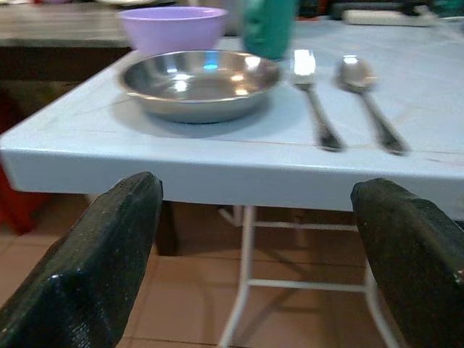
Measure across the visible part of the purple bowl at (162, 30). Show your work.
Real span ≈ 12.4 cm
Endpoints: (127, 33), (224, 26)
Span in the image = √((224 − 127)² + (33 − 26)²) = 97 px
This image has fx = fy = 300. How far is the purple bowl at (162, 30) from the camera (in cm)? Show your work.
Depth = focal length × real span / span in the image = 300 × 12.4 / 97 = 38.4 cm
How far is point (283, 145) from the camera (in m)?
0.236
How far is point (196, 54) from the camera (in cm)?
35.0
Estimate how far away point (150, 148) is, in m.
0.231
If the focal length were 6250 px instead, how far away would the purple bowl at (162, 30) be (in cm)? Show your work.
Depth = focal length × real span / span in the image = 6250 × 12.4 / 97 = 799.0 cm
